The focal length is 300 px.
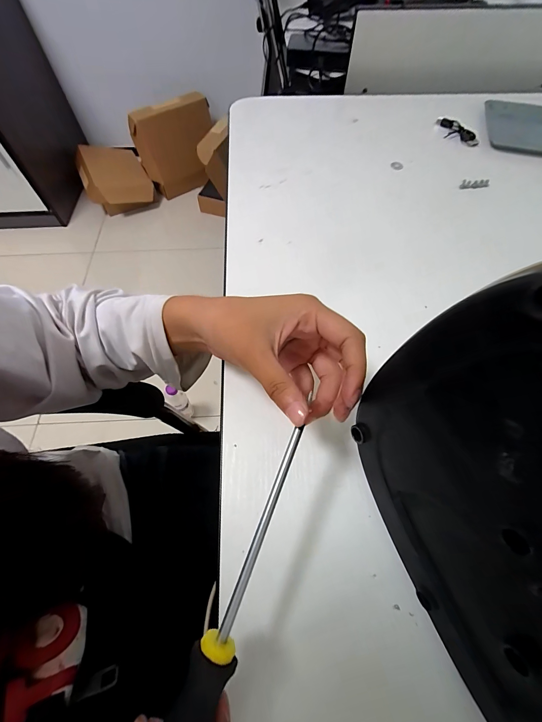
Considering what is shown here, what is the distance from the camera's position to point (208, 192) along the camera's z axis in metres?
1.373

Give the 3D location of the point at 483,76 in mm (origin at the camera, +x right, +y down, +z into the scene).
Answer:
(379, -507, 542)

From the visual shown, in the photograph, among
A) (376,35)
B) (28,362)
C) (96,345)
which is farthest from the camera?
(376,35)

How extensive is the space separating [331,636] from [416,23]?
76.6cm

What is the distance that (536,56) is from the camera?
20.34 inches

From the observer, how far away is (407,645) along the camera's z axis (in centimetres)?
17.7

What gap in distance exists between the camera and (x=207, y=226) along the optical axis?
58.57 inches

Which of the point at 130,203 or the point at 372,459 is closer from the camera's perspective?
the point at 372,459

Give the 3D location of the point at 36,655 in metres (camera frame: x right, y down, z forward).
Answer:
(-0.147, 0.185, 0.191)

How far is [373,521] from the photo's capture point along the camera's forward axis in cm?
21.1

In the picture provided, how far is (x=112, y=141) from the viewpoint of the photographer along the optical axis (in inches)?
74.25

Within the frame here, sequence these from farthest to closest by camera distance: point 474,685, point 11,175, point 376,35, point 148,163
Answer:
point 148,163
point 11,175
point 376,35
point 474,685

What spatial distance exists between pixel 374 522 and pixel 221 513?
4.17 inches

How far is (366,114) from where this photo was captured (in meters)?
0.477

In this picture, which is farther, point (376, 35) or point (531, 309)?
point (376, 35)

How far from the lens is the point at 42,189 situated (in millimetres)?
1272

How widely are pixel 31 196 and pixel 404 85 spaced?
57.26 inches

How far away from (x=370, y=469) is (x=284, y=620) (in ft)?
0.341

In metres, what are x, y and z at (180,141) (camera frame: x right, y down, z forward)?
(-0.397, -0.962, 1.336)

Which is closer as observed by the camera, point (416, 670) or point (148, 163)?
point (416, 670)

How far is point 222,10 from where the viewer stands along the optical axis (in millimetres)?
1007

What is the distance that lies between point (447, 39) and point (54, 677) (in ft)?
2.872
